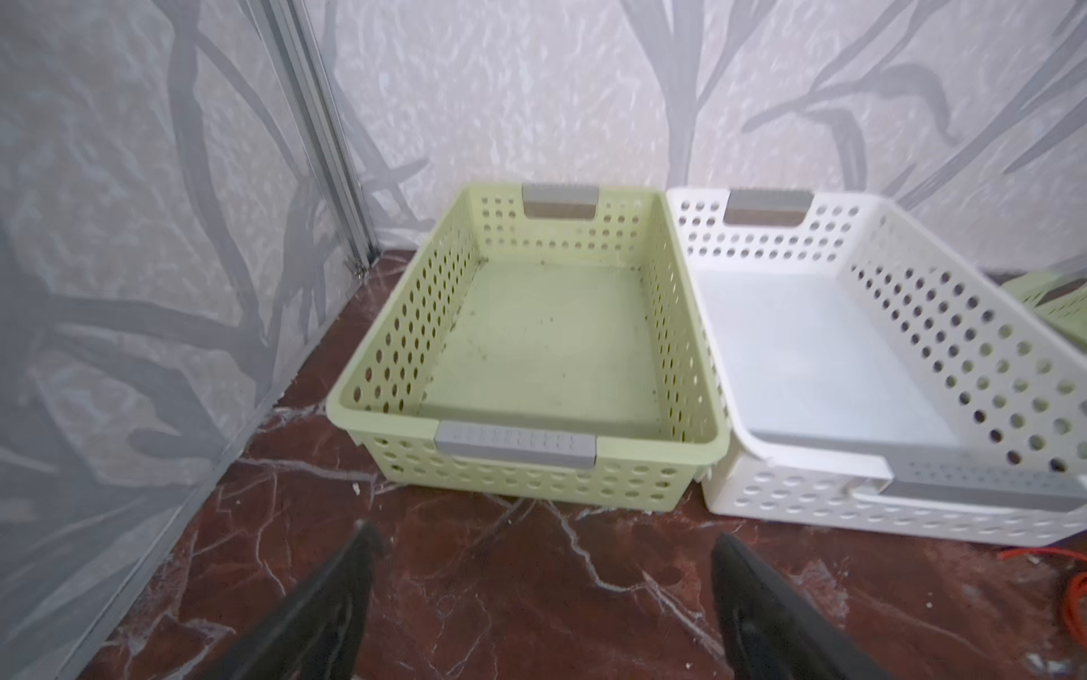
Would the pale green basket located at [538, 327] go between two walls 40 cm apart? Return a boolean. true
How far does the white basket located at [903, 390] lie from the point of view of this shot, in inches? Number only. 11.9
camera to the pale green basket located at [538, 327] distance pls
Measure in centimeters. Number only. 36.5
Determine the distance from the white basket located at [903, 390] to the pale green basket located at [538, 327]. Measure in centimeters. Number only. 30.2
